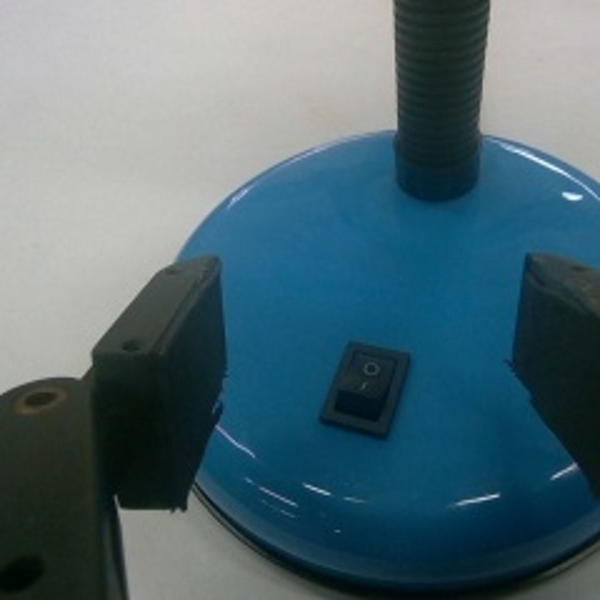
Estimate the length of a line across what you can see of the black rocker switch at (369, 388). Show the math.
Actual size ≈ 1.4 cm
Edges: (337, 379), (397, 397)
Size in pixels = √((397 − 337)² + (397 − 379)²) = 63 px
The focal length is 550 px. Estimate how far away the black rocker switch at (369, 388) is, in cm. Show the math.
Distance from the camera = focal length × actual size ÷ size in pixels = 550 × 1.4 ÷ 63 = 12.2 cm
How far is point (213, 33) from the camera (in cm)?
30.4
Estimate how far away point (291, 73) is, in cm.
26.4
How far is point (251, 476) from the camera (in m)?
0.12
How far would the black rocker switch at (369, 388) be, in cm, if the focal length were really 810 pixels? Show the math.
Distance from the camera = focal length × actual size ÷ size in pixels = 810 × 1.4 ÷ 63 = 18.0 cm
